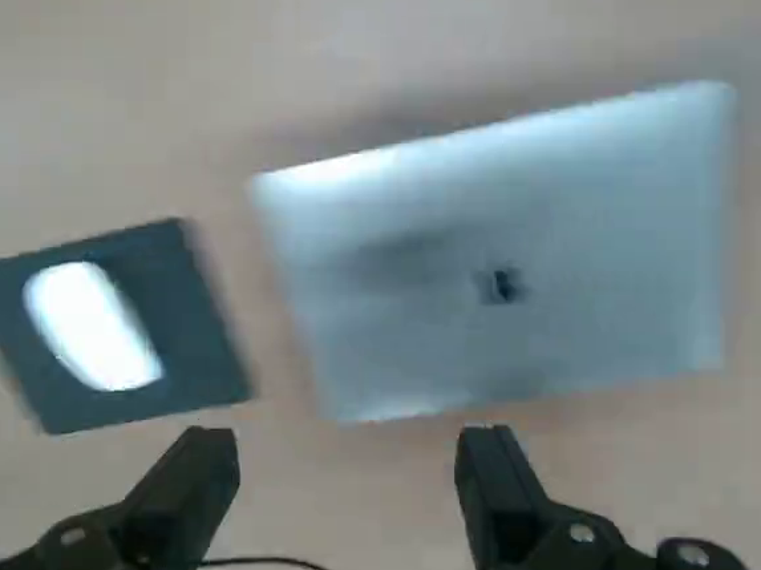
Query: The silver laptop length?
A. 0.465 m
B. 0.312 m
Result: B
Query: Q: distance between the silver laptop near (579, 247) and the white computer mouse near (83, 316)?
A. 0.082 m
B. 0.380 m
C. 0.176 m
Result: B
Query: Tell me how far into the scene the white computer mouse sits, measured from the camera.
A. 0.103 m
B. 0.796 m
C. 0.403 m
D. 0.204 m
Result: C
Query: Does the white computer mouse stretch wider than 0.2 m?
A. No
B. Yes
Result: A
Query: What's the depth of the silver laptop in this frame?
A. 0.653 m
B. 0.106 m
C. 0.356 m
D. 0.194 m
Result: C
